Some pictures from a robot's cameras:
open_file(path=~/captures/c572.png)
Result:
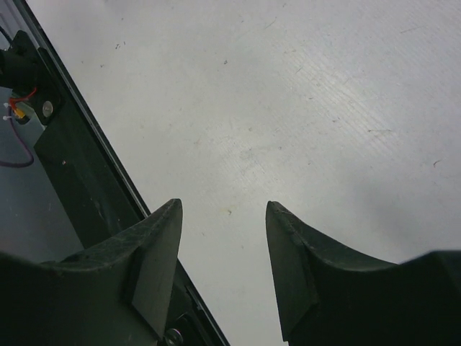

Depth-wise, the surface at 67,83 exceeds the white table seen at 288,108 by 0.173 m.
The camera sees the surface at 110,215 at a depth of 0.452 m.
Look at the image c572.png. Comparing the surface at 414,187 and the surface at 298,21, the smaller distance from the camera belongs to the surface at 414,187.
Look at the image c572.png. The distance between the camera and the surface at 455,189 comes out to 0.257 m.
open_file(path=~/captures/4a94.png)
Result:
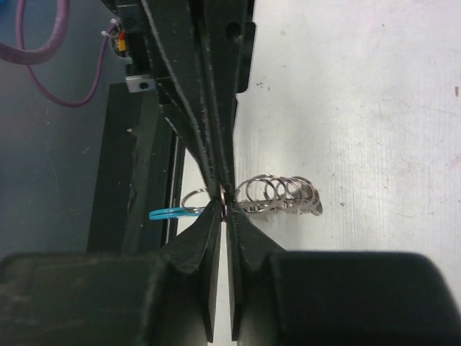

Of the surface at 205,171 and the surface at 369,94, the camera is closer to the surface at 205,171.
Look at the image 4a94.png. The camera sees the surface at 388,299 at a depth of 0.030 m.
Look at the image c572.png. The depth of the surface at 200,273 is 0.380 m.
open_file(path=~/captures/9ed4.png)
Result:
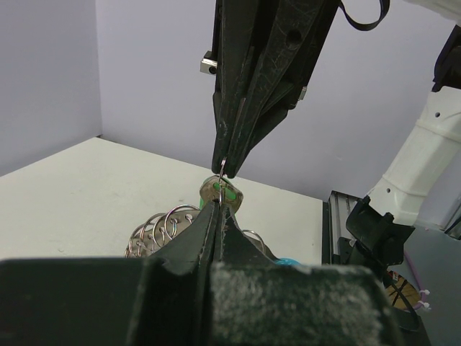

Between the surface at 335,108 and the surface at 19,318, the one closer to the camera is the surface at 19,318.
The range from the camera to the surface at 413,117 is 0.652 m.
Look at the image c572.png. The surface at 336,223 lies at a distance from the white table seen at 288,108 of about 0.138 m.
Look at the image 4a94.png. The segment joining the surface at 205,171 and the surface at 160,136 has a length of 0.324 m.
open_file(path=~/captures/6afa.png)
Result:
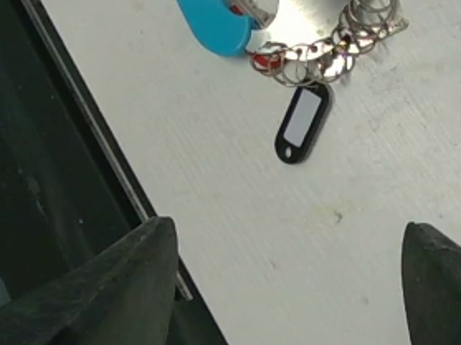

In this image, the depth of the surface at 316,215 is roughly 0.350 m.
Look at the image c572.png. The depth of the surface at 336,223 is 0.303 m.
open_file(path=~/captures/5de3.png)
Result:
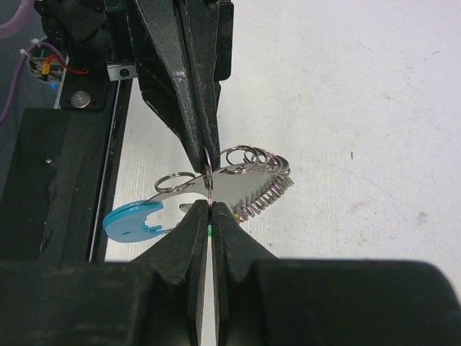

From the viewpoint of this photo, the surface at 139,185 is 0.461 m away.
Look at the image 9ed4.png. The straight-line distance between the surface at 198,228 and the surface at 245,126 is 0.071 m.
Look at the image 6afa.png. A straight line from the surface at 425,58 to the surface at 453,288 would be 0.230 m long.
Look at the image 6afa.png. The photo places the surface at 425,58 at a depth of 0.310 m.
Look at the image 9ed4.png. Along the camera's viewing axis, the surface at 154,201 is 0.625 m out.
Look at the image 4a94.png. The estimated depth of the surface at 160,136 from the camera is 0.445 m.
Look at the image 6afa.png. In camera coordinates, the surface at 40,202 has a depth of 0.480 m.
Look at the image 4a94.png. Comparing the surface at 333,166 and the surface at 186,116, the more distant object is the surface at 333,166.
